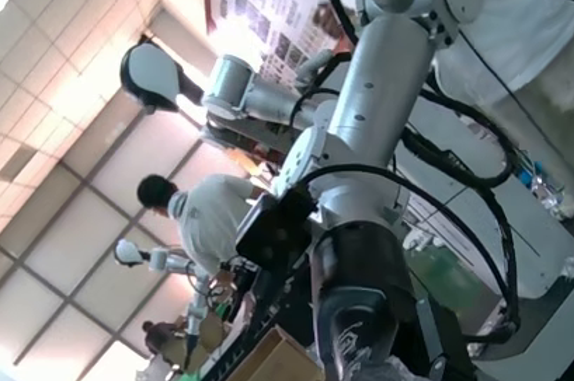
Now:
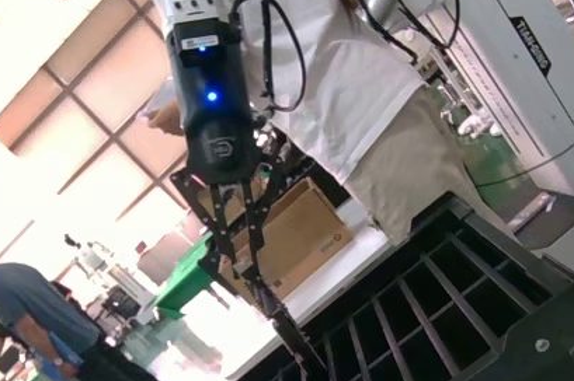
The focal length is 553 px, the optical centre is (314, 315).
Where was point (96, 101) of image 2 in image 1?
[47, 268]
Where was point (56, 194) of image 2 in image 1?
[13, 364]
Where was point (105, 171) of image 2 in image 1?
[62, 333]
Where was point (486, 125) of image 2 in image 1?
[428, 238]
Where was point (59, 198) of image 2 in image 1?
[17, 367]
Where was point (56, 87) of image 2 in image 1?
[7, 261]
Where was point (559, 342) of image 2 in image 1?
out of view
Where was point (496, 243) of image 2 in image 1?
out of view
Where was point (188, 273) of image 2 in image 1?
out of view
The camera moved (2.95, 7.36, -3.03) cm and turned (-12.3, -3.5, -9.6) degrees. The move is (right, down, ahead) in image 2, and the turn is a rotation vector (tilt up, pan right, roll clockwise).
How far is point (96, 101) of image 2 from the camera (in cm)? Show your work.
In image 1: (47, 268)
Lens distortion: small
Corrected for the turn = (47, 268) rotated by (12.3, 3.5, 9.6) degrees = (97, 105)
Parallax in y = 105 - 101 = 4 px, too small to triangulate
Estimated depth: about 616.9 cm
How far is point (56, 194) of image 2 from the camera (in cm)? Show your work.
In image 1: (13, 364)
Lens distortion: small
Corrected for the turn = (13, 364) rotated by (12.3, 3.5, 9.6) degrees = (58, 198)
Parallax in y = 198 - 194 = 4 px, too small to triangulate
Estimated depth: about 630.3 cm
